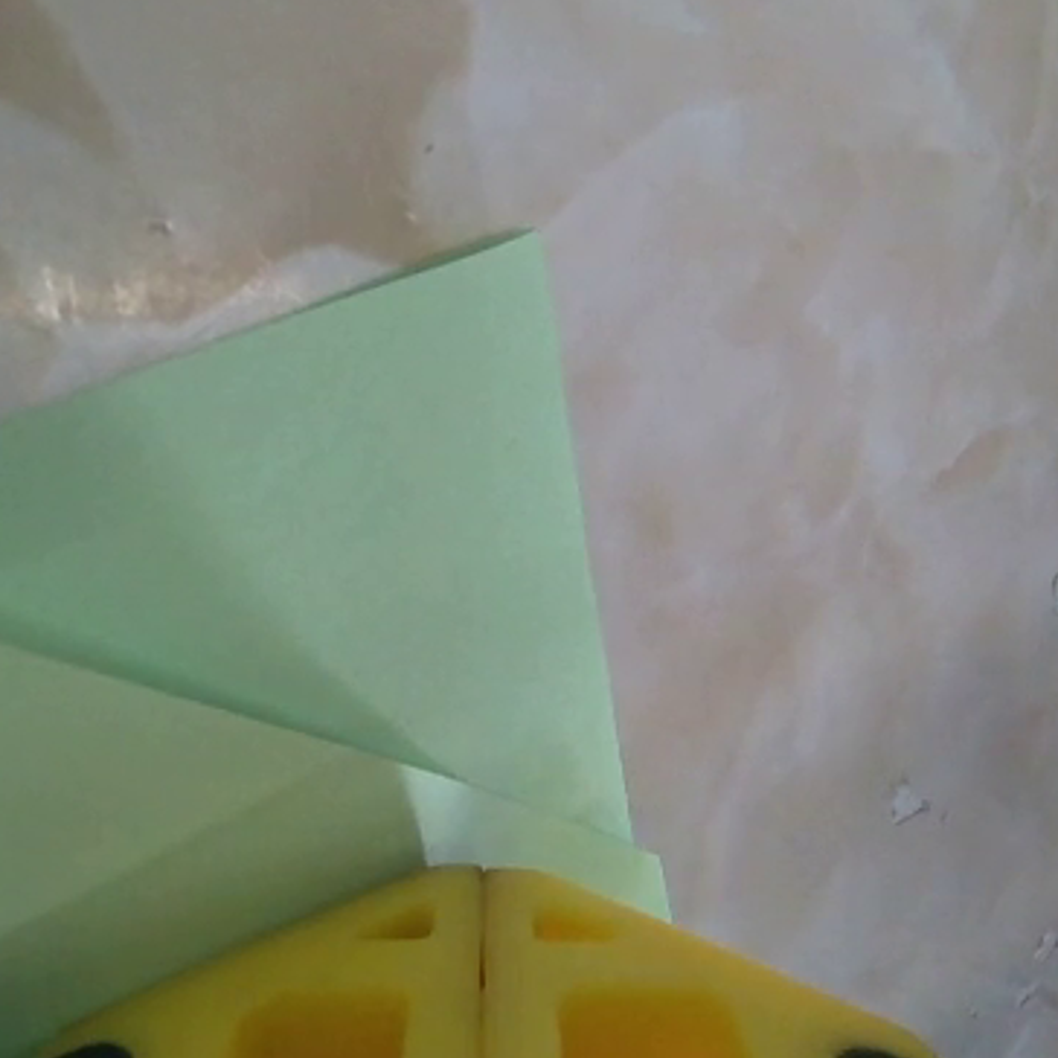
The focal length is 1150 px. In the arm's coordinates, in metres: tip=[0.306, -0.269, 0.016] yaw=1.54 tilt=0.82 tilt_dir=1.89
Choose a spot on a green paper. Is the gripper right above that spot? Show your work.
Green paper: pixel (306, 527)
Where the gripper would land: (462, 916)
Gap right in the image ≈ -0.016 m
Gap up in the image ≈ 0.036 m
Image right, in the arm's axes = (cos(yaw), sin(yaw)) = (cos(1.54), sin(1.54)) = (0.031, 1.000)
Image up, in the arm's axes = (-sin(yaw), cos(yaw)) = (-1.000, 0.031)
Move = gap right × image right + gap up × image up = -0.016 × (0.031, 1.000) + 0.036 × (-1.000, 0.031) = (-0.036, -0.015) m
Goal = tip + move = (0.306, -0.269) + (-0.036, -0.015) = (0.270, -0.284) m
Distance to move = √((-0.036)² + (-0.015)²) = 0.039 m
Lined up (within 0.02 m)? 0.039 ≥ 0.02, so no
